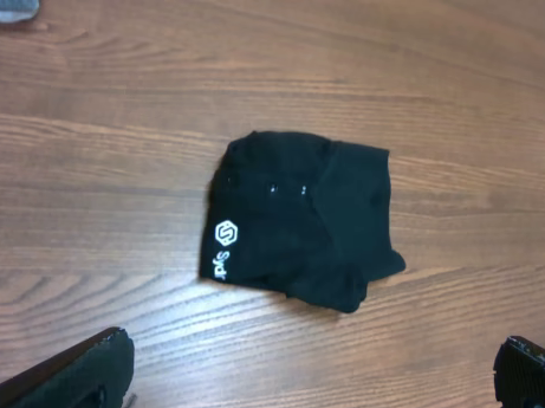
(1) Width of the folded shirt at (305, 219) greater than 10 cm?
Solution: Yes.
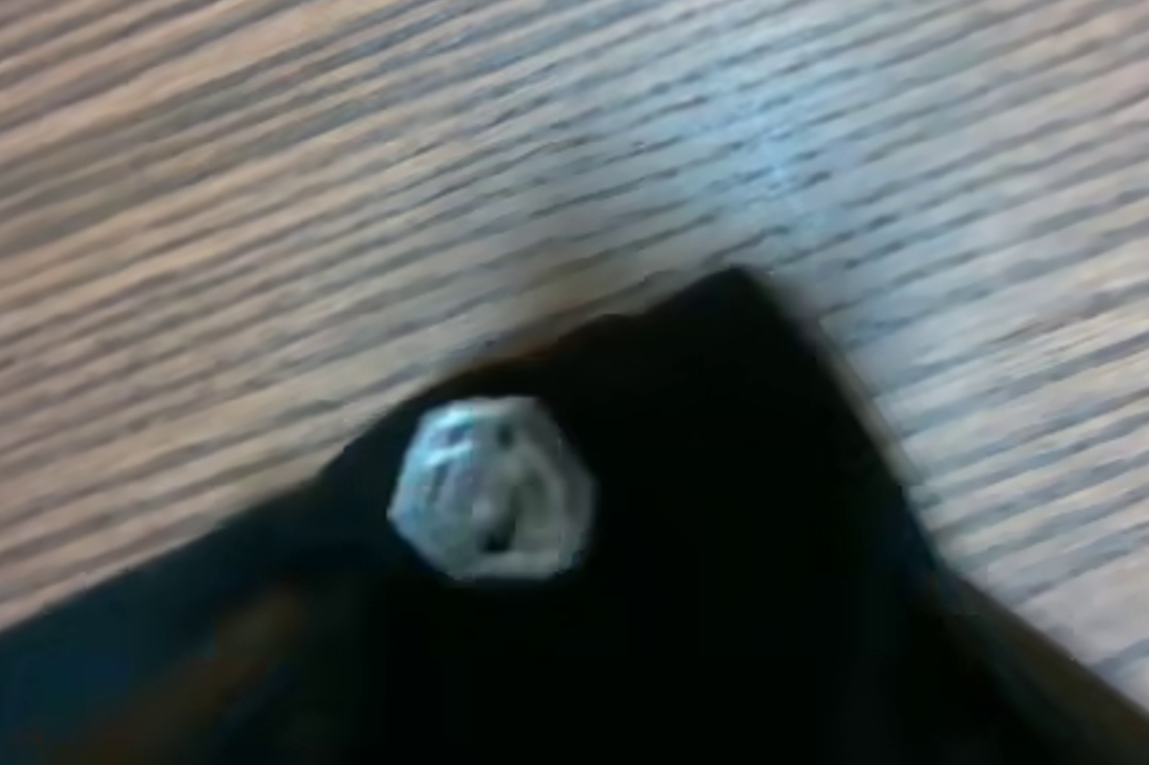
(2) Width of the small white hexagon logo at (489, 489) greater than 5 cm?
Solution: No.
